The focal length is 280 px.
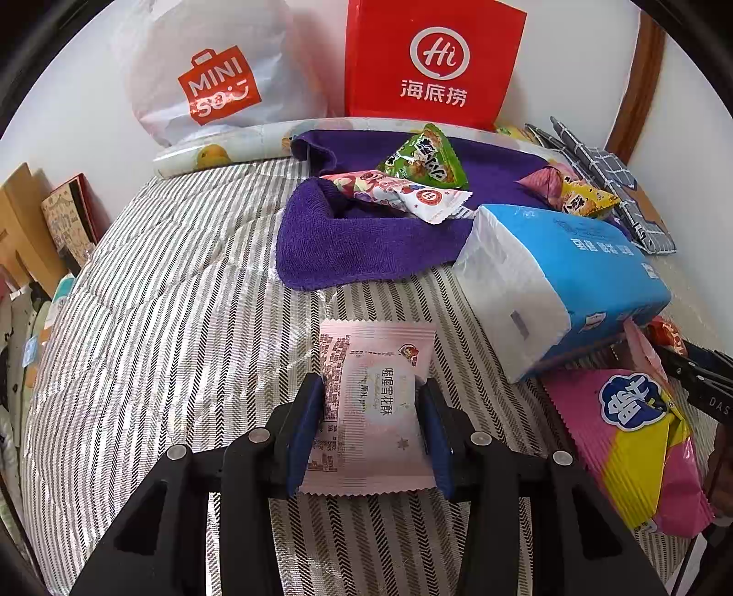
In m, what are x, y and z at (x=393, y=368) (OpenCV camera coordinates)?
(0.008, 0.022, 0.108)

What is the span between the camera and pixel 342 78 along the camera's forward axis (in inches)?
13.38

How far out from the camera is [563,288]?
100mm

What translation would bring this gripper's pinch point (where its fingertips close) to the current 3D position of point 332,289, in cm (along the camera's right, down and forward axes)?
(-2.3, -4.8, 3.5)

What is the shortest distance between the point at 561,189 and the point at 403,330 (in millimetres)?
239

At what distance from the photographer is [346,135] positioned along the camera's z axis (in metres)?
0.274

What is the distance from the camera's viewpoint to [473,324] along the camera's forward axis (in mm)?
158

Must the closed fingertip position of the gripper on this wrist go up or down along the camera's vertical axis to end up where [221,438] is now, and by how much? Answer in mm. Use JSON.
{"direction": "down", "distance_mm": 22}

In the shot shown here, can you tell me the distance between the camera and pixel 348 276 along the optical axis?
0.526 feet

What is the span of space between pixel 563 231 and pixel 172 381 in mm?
226

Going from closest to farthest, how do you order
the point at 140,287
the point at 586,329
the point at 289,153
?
the point at 586,329 < the point at 140,287 < the point at 289,153

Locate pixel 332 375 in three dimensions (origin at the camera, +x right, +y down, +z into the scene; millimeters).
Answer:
(-16, 25, 109)

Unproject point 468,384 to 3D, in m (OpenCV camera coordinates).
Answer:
(0.048, 0.036, 0.133)

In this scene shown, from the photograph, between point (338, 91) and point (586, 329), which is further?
point (338, 91)

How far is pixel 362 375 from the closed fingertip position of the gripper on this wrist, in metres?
0.026

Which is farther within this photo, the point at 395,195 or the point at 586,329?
the point at 395,195

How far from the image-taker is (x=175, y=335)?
13.4 centimetres

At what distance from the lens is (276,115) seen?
267 millimetres

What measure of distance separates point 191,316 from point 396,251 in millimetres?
127

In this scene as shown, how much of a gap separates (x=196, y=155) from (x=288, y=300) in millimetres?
257

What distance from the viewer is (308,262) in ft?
0.498

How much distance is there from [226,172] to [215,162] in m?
0.024

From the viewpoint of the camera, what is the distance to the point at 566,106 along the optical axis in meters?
0.386

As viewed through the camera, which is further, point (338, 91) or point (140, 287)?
point (338, 91)

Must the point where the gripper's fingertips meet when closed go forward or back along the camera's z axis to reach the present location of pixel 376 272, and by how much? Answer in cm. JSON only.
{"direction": "forward", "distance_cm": 3.0}

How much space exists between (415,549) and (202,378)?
12.6 centimetres

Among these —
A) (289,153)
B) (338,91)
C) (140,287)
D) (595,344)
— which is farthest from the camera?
(338,91)
